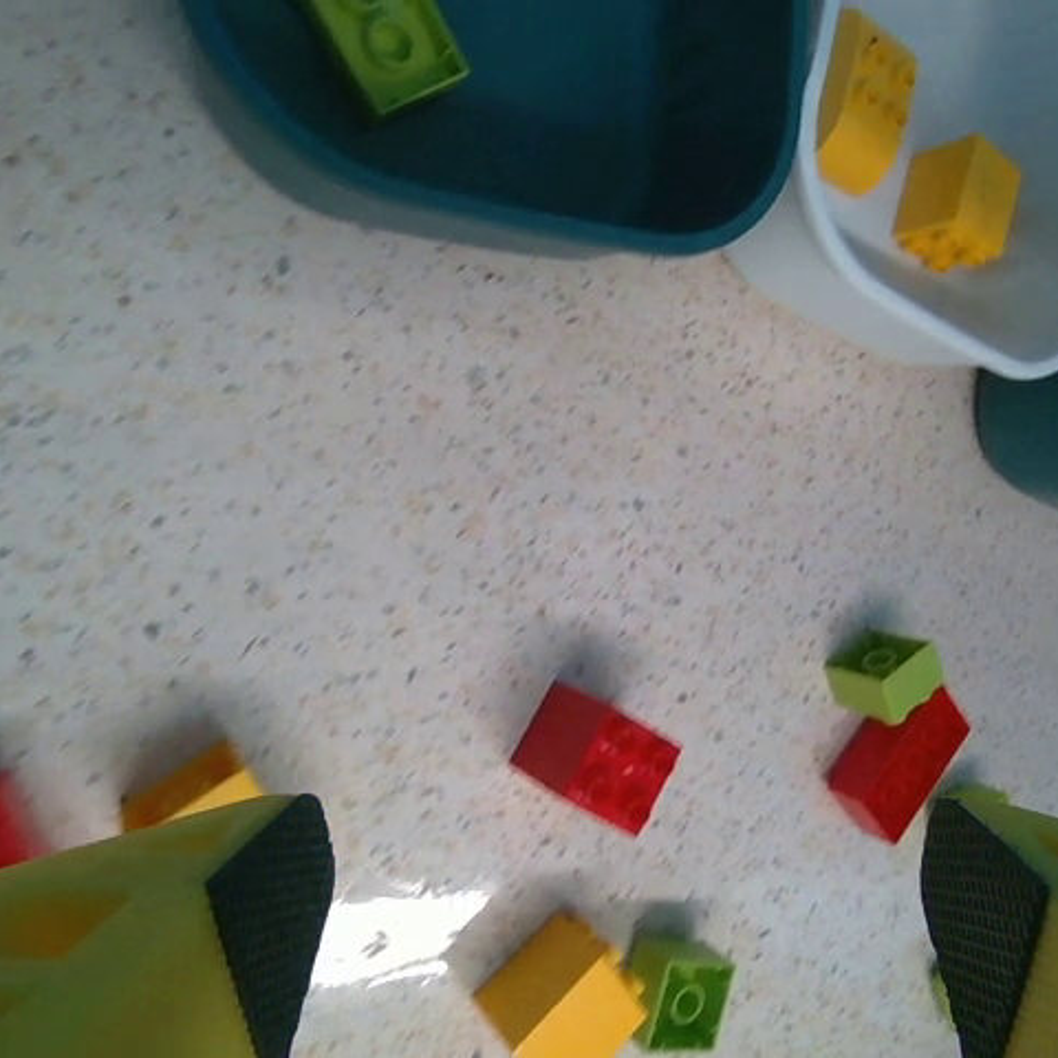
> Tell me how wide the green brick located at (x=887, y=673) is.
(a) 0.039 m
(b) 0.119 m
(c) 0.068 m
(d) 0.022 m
a
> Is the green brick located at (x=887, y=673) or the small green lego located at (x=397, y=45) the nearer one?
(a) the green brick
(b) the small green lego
b
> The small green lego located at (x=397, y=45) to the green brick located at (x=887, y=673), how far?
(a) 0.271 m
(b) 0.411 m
a
